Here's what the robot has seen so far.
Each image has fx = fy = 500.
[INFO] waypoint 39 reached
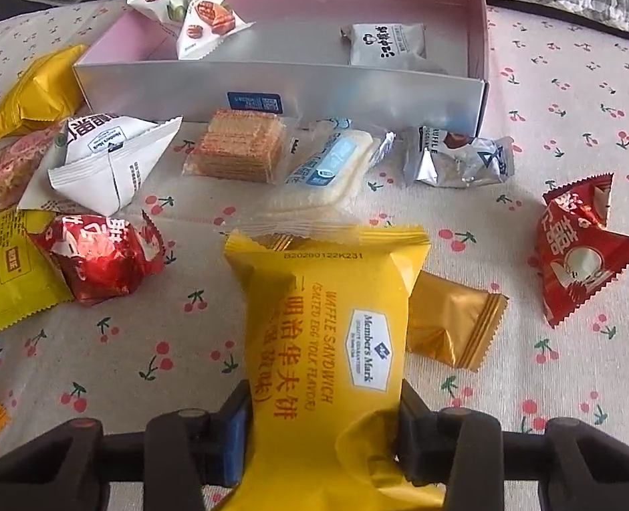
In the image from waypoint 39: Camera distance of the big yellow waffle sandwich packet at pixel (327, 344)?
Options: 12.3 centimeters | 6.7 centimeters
12.3 centimeters
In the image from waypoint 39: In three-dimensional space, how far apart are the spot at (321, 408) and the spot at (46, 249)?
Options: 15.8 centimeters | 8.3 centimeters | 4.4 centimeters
15.8 centimeters
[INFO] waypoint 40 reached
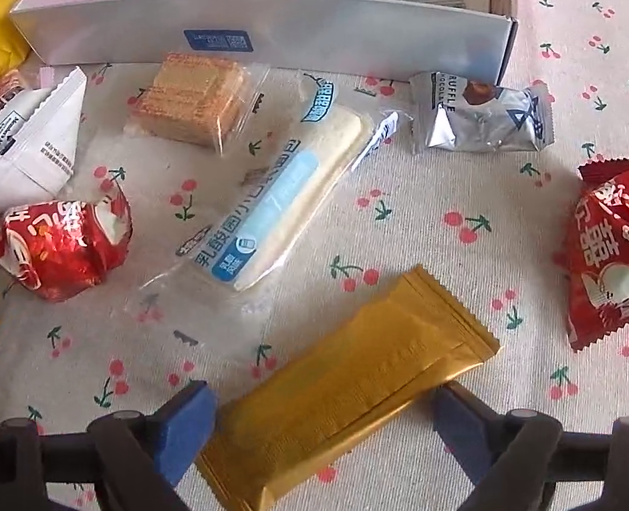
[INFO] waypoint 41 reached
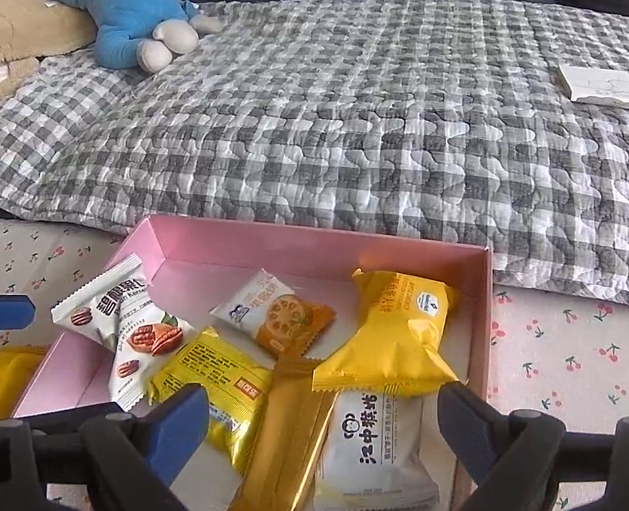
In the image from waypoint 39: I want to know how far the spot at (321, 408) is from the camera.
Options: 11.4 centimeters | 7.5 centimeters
11.4 centimeters
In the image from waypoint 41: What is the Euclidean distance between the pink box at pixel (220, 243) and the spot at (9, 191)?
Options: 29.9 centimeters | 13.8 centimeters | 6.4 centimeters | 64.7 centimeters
29.9 centimeters
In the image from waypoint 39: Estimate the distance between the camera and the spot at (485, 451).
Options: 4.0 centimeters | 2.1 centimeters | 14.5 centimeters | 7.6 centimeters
7.6 centimeters
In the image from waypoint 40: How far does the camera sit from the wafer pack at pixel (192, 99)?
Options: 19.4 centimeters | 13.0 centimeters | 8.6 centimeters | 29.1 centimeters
19.4 centimeters
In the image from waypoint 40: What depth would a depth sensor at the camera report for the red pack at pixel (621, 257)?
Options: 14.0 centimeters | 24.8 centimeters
14.0 centimeters
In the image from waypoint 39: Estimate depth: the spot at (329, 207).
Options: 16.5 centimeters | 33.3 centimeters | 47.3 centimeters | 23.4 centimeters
16.5 centimeters
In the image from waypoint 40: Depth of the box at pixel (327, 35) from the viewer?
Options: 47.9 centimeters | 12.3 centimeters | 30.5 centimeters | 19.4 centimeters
19.4 centimeters
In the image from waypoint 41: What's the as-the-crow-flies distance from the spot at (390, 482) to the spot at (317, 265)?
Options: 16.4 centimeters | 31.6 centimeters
16.4 centimeters
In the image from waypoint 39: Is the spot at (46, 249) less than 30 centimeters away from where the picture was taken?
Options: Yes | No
Yes
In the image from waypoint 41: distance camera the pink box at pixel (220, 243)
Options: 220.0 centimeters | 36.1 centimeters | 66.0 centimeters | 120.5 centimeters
36.1 centimeters
